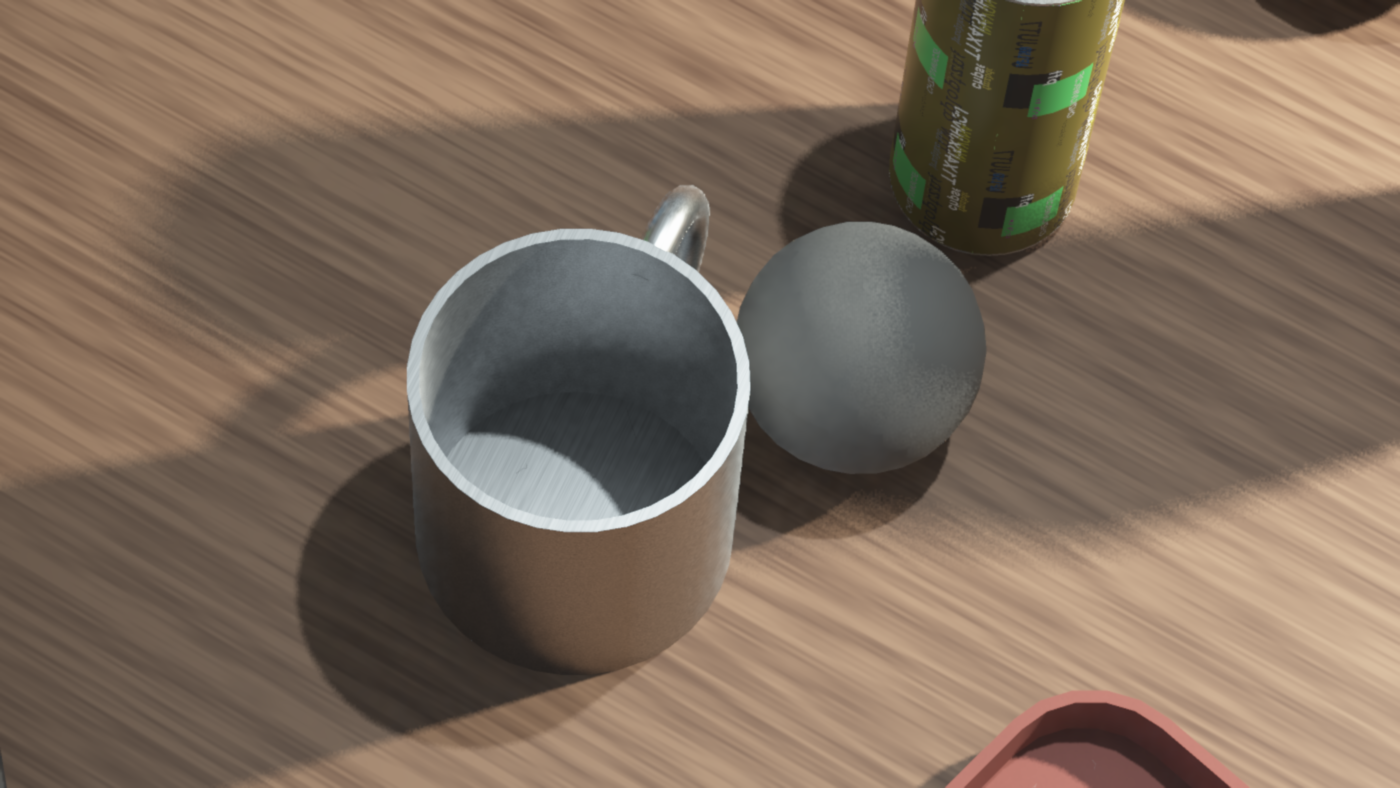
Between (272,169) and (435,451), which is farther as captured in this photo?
(272,169)

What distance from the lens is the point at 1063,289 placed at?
1.068m

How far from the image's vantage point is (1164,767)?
3.280ft

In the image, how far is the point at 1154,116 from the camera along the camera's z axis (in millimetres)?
1096

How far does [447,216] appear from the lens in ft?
3.514

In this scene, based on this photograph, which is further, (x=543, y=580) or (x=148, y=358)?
(x=148, y=358)

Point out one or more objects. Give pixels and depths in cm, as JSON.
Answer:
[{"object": "ball", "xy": [861, 347], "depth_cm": 98.6}]

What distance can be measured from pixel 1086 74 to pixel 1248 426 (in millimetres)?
117

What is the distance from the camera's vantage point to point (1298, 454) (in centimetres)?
104.7

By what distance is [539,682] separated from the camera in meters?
1.007

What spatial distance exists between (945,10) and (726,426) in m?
0.120

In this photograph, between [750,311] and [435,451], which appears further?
[750,311]

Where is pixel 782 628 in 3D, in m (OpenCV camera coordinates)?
(0.022, 0.062, 1.017)

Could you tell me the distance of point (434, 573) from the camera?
1001 mm

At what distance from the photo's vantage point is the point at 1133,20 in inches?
43.72

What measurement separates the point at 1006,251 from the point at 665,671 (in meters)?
0.157

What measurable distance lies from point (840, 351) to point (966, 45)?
0.084 m

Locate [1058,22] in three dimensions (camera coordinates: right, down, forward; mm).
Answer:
(90, -93, 964)
